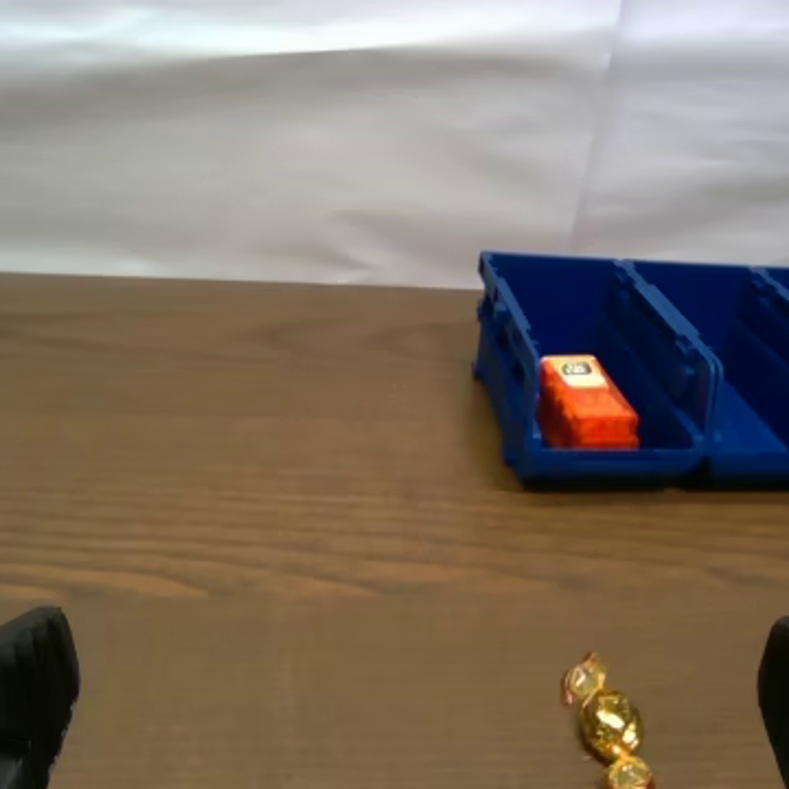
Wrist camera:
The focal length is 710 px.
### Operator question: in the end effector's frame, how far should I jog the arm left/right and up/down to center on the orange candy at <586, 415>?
8.1cm right and 10.8cm down.

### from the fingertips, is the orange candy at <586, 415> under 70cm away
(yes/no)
Yes.

